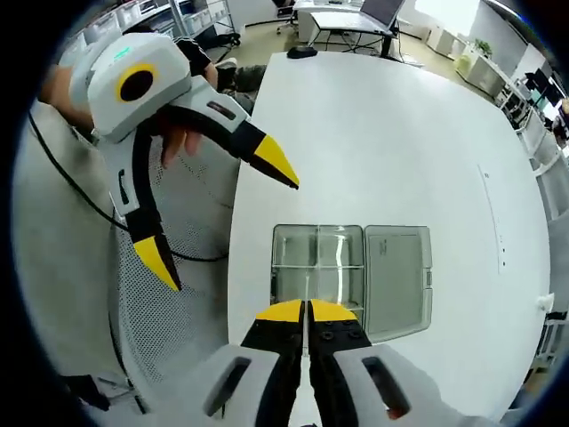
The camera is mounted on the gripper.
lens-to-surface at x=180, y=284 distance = 0.117 meters
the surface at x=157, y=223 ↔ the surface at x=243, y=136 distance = 0.091 meters
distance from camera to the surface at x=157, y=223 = 0.108 meters
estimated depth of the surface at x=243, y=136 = 0.126 meters
